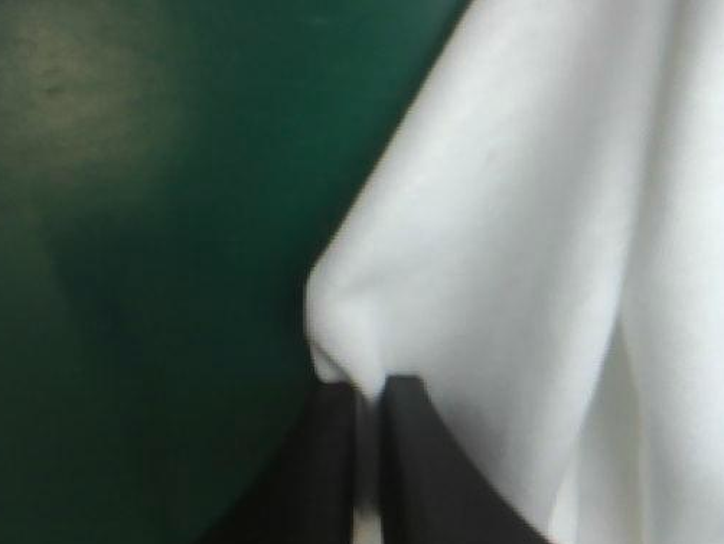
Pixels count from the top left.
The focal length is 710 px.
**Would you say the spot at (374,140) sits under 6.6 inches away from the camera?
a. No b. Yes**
b. Yes

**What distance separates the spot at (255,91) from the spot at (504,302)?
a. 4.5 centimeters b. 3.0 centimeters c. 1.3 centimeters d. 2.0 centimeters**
a. 4.5 centimeters

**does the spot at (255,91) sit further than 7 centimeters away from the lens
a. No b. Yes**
b. Yes

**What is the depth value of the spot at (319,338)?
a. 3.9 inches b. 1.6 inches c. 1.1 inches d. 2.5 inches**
a. 3.9 inches

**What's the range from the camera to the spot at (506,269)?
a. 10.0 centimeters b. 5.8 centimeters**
a. 10.0 centimeters

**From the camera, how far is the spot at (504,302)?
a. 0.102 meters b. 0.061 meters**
a. 0.102 meters

